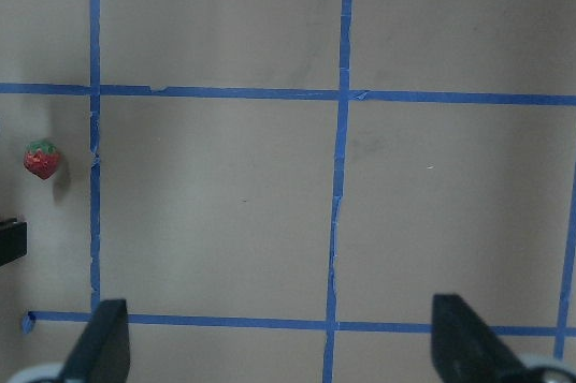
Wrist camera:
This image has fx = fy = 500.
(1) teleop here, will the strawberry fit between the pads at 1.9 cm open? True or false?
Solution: false
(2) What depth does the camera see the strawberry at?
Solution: The estimated depth of the strawberry from the camera is 46.9 cm.
